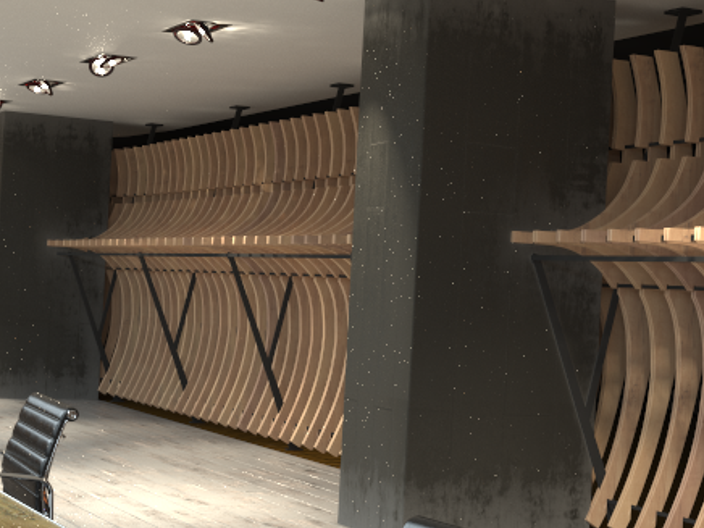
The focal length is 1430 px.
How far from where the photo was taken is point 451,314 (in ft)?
23.2

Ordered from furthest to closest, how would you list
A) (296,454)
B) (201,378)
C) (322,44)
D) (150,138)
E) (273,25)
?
(150,138) → (201,378) → (296,454) → (322,44) → (273,25)

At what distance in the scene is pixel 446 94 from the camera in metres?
7.05

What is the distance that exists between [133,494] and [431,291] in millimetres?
2206

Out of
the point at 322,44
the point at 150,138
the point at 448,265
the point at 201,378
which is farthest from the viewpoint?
the point at 150,138

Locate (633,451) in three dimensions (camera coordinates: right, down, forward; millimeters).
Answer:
(2365, 1586, 12460)

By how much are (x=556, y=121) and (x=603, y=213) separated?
54 centimetres

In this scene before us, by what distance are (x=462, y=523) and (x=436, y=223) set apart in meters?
1.48

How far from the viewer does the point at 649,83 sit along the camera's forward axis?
7.64m

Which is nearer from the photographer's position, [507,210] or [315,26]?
[507,210]

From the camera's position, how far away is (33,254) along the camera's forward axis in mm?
13701

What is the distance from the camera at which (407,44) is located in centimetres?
715

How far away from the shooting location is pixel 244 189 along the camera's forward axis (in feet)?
39.2

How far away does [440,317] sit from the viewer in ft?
23.1

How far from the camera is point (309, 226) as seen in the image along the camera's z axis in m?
10.2

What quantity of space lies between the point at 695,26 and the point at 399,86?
8.24ft

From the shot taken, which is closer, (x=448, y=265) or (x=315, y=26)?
(x=448, y=265)

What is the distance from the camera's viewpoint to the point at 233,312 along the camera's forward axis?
39.0 feet

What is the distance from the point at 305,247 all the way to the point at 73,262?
4412mm

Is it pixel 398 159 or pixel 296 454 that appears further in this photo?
pixel 296 454

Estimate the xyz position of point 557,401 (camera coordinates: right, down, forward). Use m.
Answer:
(1.03, 0.69, 7.39)

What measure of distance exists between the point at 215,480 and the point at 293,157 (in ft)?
10.5

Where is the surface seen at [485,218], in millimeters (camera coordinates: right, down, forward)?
(648, -222, 7166)
